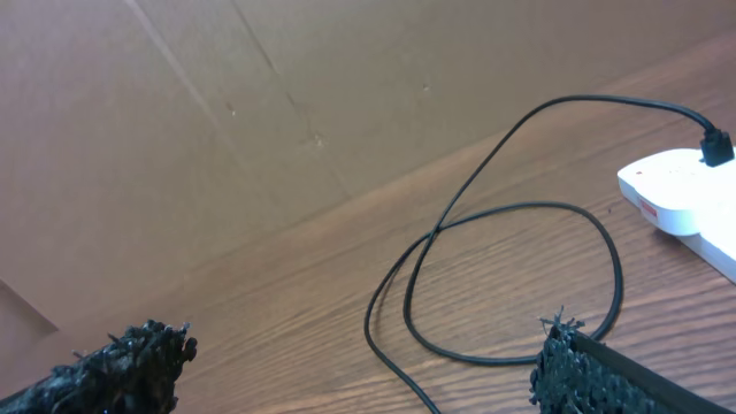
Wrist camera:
So in this frame, is the plug off to the right or the left of the gripper?
right

in the photo, which way should the gripper shift sideways to get in line with the power strip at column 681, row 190?
right

